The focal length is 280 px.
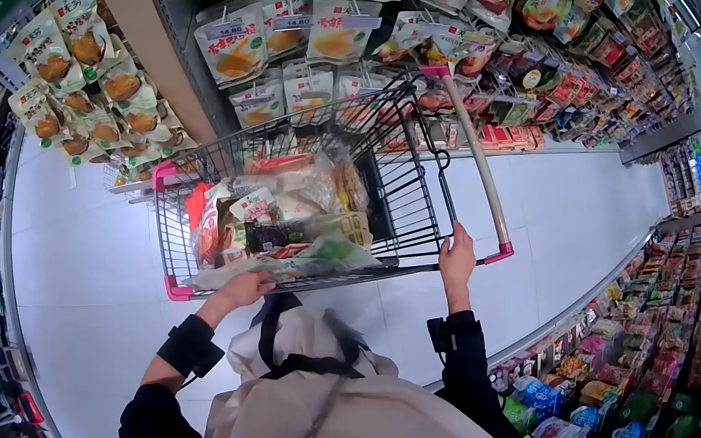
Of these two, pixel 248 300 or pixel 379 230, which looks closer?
pixel 248 300

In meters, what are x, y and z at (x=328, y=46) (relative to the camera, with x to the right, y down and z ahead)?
(-0.058, -0.491, 0.680)

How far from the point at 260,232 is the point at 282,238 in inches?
2.51

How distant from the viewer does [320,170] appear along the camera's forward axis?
84.9 cm

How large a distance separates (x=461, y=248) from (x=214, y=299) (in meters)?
0.459

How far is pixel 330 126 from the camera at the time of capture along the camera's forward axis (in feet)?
4.275

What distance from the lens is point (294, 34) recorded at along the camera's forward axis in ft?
2.155

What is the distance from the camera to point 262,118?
0.902 metres

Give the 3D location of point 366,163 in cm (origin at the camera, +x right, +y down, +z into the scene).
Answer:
(4.6, -16.1, 80.0)

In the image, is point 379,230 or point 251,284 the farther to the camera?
point 379,230

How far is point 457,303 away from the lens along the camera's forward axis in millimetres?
466

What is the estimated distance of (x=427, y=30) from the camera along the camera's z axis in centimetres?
60.7

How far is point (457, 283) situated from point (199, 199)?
2.420 ft

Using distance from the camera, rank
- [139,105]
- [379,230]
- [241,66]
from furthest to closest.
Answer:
[379,230] → [241,66] → [139,105]

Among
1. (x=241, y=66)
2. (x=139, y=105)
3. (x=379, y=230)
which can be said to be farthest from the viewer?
(x=379, y=230)

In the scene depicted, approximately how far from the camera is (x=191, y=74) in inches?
19.12

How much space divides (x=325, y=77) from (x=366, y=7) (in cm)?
30.5

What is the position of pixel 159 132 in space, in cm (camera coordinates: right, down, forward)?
(-46.0, -21.0, 52.8)

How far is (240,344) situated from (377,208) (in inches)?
20.32

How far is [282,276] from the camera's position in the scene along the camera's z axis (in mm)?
805

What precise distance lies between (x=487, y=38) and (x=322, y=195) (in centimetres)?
67.8

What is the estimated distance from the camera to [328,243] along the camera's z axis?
0.744 metres
